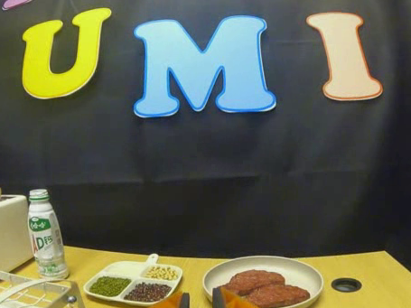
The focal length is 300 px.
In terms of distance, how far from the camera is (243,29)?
708mm

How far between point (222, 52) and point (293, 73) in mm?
187

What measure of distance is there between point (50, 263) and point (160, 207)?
31.6 cm

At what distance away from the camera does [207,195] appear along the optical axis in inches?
27.50

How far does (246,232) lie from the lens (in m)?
0.686

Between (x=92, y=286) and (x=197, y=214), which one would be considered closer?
(x=92, y=286)

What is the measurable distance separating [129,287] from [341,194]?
53.6 centimetres

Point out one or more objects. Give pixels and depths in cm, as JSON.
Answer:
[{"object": "small bottle", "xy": [46, 235], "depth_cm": 45.0}]

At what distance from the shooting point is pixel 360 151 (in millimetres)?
667

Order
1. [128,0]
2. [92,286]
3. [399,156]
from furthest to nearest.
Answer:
1. [128,0]
2. [399,156]
3. [92,286]

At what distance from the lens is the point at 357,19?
673 millimetres

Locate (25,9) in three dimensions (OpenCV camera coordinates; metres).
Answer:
(-0.607, -0.582, 0.755)

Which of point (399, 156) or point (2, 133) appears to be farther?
point (2, 133)

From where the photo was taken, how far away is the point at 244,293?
0.410 metres

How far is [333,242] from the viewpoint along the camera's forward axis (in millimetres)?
664

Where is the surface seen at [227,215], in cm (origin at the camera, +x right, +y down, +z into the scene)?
(5.4, 16.8, 69.2)

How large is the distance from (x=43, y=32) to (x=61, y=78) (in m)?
0.223

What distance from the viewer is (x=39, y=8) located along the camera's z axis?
75.2 cm
